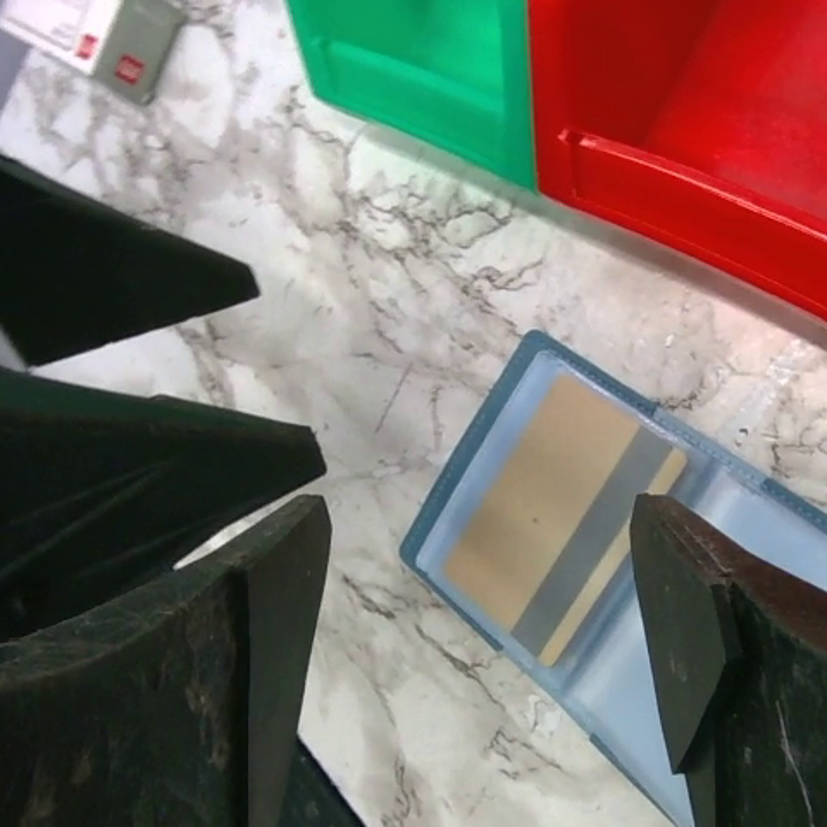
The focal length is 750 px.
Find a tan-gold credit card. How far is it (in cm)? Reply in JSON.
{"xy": [543, 547], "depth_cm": 25.4}
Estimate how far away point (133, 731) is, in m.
0.07
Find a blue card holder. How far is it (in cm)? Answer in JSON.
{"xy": [598, 676], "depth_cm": 24.1}
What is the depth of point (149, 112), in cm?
40.9
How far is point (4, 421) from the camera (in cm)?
13.6
